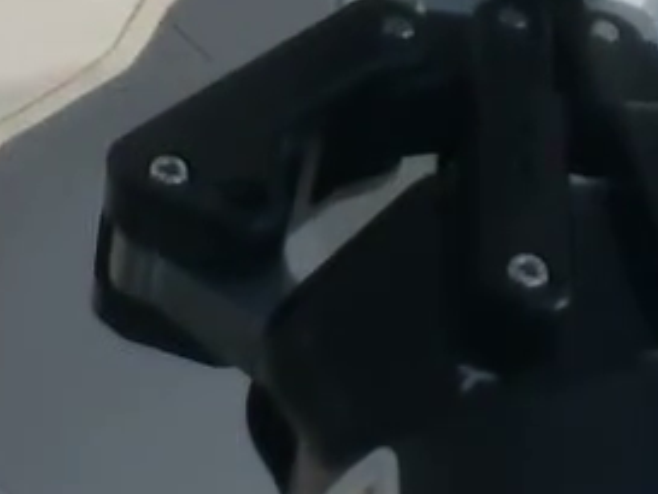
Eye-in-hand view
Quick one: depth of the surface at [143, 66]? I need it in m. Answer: 1.350 m.
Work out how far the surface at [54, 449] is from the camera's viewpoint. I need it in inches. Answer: 50.1 in.
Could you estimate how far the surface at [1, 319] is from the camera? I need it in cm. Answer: 131.4 cm.
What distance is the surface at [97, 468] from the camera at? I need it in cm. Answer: 126.2 cm.
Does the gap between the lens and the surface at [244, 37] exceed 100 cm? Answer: Yes.
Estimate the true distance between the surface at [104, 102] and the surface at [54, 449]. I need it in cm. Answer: 31.9 cm.
